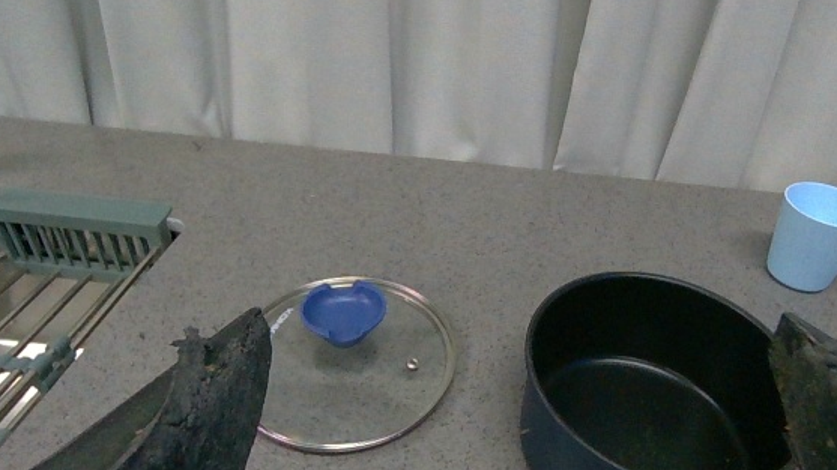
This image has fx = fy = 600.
Query: Please give the horizontal and the vertical move that line up the jaws with the pot at pixel (x=652, y=418). In cm, please. No need to be exact.
Result: right: 13 cm and down: 27 cm
Query: Give the along-axis distance from the fingertip plane to the pot at pixel (x=652, y=418). In cm, please. No need to be exact.
Result: 22 cm
